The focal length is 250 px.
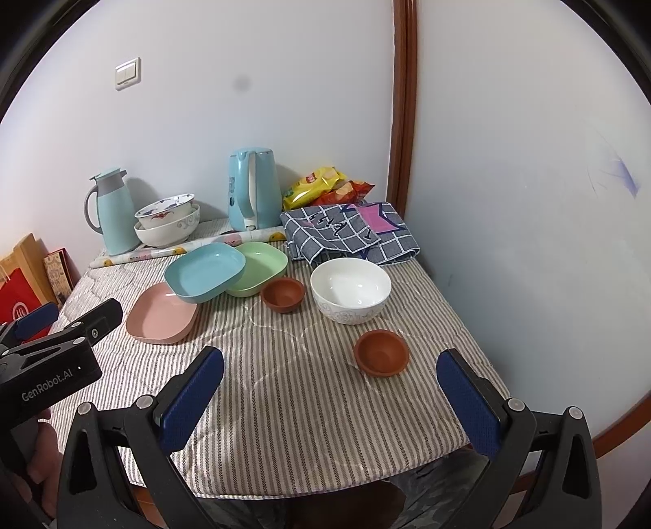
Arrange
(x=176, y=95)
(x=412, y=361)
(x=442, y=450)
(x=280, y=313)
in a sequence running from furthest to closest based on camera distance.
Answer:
(x=176, y=95) > (x=280, y=313) > (x=412, y=361) > (x=442, y=450)

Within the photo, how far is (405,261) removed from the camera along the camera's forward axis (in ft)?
1.750

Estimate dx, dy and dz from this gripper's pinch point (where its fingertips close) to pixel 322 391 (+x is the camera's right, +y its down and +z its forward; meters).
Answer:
(-0.012, 0.109, 0.167)

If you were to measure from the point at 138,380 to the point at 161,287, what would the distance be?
0.200 metres

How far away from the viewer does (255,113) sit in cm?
56.3

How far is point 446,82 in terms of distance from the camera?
0.425m

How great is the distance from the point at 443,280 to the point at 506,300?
229mm

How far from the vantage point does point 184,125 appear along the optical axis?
0.521 m

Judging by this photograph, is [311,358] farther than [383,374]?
Yes

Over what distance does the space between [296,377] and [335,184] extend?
1.625 ft

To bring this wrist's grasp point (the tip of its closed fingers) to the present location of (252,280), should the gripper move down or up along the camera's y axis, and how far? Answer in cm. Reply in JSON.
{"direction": "up", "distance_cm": 3.0}

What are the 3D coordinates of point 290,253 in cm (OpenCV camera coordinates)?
(-8.9, -5.2, 54.4)

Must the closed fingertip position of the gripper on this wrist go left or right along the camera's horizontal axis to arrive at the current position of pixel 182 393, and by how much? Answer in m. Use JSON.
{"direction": "left", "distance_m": 0.054}

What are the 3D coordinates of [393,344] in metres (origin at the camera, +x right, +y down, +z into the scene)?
(0.087, 0.093, 0.332)

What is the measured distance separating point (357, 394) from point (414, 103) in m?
0.743

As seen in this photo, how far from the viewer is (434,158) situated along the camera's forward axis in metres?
0.571

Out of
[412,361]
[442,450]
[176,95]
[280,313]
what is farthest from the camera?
[176,95]

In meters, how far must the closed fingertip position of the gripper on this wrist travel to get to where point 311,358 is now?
0.223

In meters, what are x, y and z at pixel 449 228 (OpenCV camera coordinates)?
(0.301, -0.124, 0.576)

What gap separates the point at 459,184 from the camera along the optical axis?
0.504m

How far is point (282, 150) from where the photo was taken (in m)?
0.648

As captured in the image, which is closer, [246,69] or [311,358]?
[311,358]

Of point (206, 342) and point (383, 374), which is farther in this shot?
point (206, 342)

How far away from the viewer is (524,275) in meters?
0.362

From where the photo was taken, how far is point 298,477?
0.206 meters

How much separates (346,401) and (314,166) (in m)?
0.639

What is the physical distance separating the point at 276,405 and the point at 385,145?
29.61 inches
